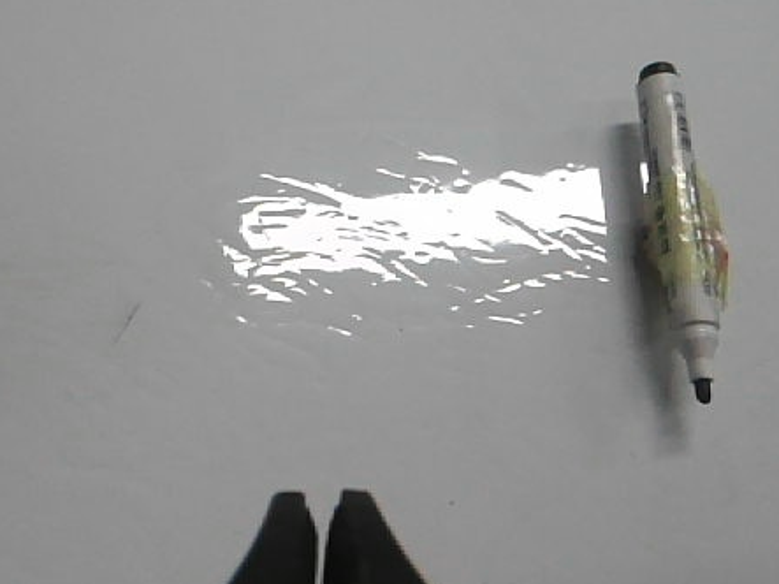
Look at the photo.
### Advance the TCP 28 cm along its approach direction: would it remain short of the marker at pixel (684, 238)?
no

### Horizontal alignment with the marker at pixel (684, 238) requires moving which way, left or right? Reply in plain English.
Relative to my fingers, the marker at pixel (684, 238) is on my right.

